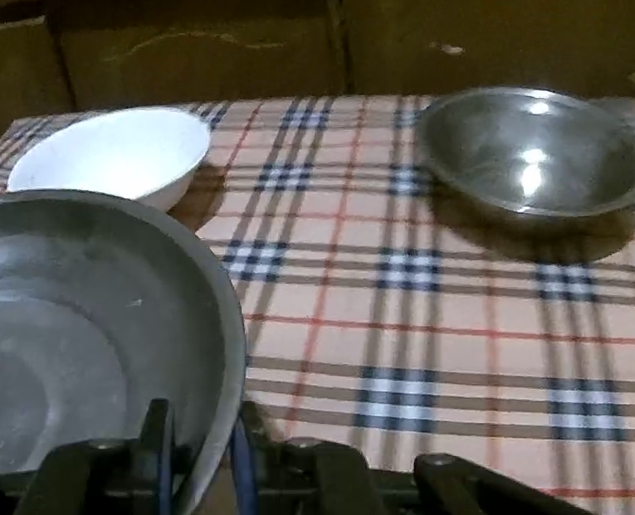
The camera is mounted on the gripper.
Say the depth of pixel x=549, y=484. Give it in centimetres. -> Somewhere near 26 centimetres.
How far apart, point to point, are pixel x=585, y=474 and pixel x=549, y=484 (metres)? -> My estimate is 0.02 metres.
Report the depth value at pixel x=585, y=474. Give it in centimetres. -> Its depth is about 26 centimetres.
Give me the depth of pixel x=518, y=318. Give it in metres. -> It's about 0.34 metres away.
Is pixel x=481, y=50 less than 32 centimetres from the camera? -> No
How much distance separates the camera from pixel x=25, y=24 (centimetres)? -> 73 centimetres or so.
